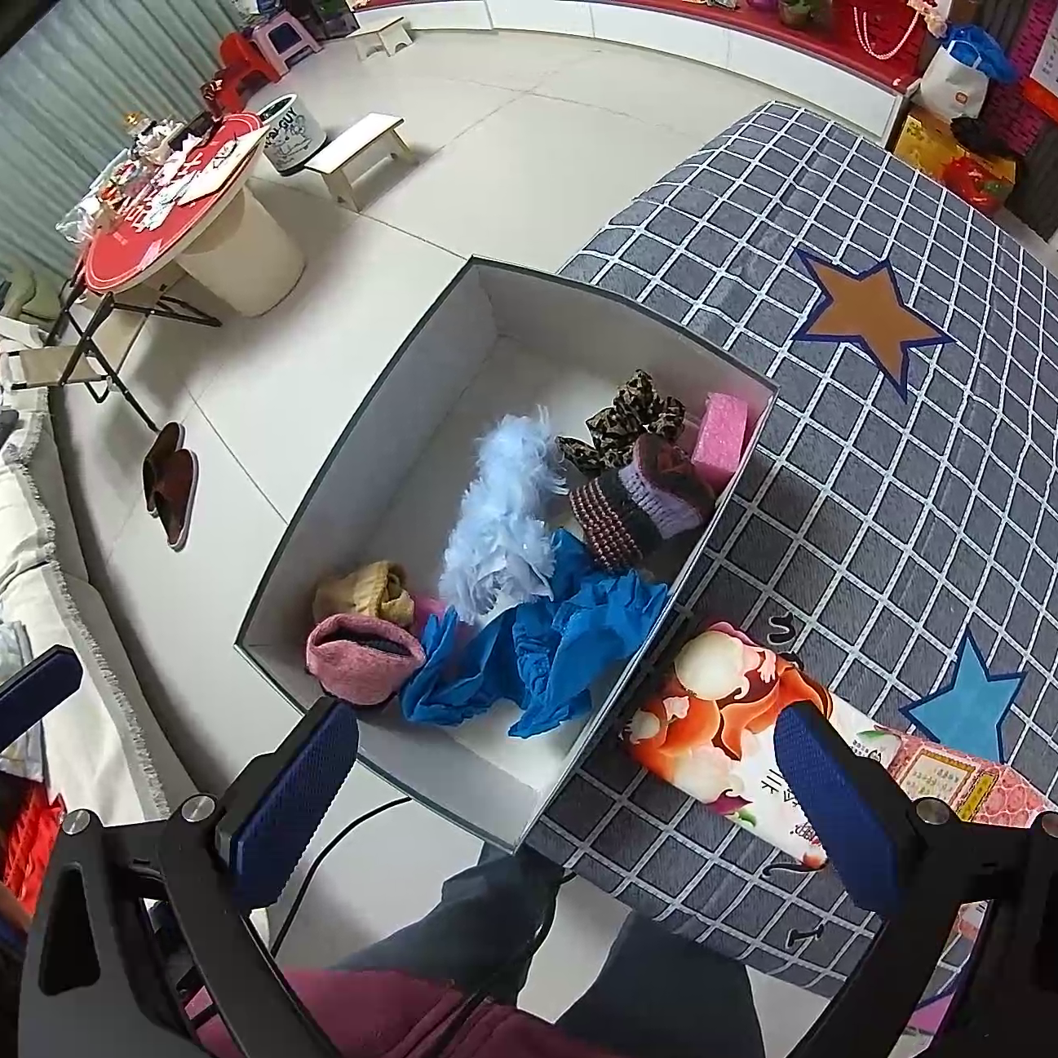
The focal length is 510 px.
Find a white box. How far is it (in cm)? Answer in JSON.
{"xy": [361, 457], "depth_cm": 28.4}
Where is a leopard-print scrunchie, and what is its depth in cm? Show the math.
Position in the image: (627, 421)
Edges: (580, 472), (665, 397)
Span in the image = √((665 - 580)² + (472 - 397)²) = 113 px
Real span ≈ 7.2 cm
Distance = focal length · real span / span in the image = 510 · 7.2 / 113 = 32.5 cm
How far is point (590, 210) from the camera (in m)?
1.01
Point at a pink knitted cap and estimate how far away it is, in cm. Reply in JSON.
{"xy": [361, 657], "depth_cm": 25.1}
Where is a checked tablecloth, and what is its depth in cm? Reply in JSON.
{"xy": [967, 457], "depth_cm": 30.1}
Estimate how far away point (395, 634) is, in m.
0.27
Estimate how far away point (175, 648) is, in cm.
100.4
